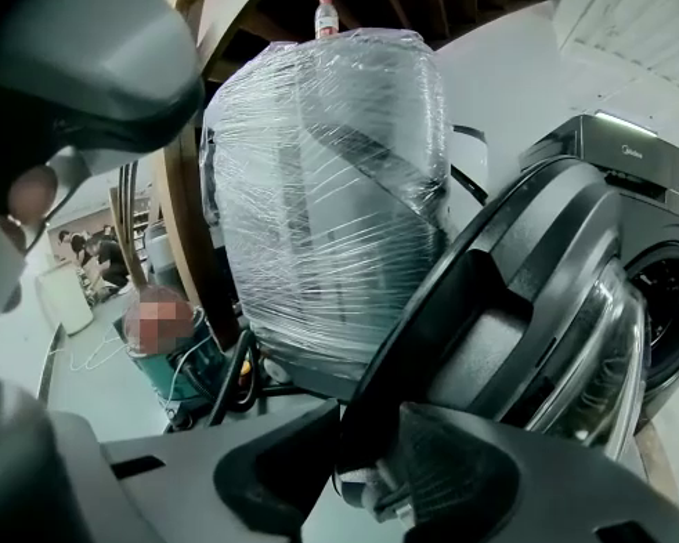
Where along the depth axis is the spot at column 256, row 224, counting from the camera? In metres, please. 0.528 metres.
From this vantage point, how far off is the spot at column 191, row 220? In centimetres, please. Estimated at 84.2 centimetres.
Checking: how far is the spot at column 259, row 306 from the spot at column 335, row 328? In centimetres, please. approx 26.9 centimetres
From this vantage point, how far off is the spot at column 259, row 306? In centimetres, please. I'd say 63.5 centimetres.
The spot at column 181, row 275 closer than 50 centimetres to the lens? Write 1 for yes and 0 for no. 0
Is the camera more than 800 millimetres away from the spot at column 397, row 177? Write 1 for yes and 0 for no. 0
